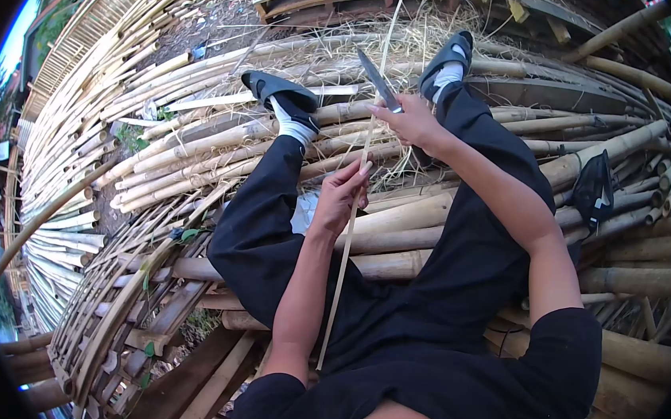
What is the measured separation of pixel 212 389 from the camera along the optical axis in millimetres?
422

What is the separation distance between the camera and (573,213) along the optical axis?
15.50 inches

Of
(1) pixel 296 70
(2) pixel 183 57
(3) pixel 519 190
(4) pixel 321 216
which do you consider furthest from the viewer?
(2) pixel 183 57

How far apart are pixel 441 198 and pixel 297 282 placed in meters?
0.35

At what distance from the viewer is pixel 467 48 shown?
53.1 cm

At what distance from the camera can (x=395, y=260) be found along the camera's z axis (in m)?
0.47

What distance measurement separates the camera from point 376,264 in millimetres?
471

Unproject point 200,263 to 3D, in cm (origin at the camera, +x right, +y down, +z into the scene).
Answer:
(-33.9, 13.6, 53.3)

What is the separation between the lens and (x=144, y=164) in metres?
0.84

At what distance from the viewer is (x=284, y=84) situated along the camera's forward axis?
634 mm

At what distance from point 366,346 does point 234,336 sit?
0.46m

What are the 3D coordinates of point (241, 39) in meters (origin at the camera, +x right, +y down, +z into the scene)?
(-0.603, -1.048, 1.166)

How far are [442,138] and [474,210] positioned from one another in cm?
16.3

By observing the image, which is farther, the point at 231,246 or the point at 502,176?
the point at 231,246

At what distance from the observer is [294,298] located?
0.39m

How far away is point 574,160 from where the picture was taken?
1.419 ft

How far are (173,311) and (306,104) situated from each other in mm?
671

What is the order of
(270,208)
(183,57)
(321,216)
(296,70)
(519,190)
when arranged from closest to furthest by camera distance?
1. (519,190)
2. (321,216)
3. (270,208)
4. (296,70)
5. (183,57)

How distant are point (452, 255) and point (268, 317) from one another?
14.47 inches

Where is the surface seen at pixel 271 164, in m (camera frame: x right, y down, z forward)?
(-0.150, -0.104, 0.550)

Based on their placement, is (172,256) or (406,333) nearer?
(406,333)

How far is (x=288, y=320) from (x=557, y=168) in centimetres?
73.4

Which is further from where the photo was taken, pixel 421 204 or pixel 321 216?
pixel 421 204
